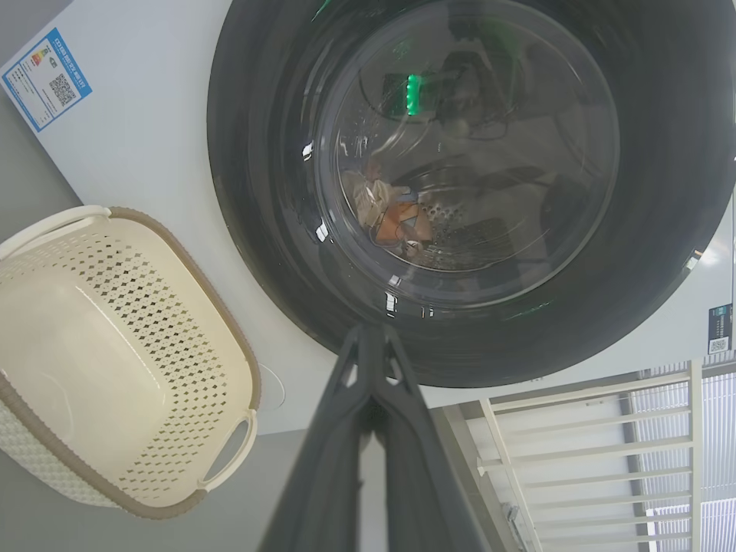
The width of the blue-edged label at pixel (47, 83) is 2.7 in.
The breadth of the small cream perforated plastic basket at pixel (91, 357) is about 11.2 in.
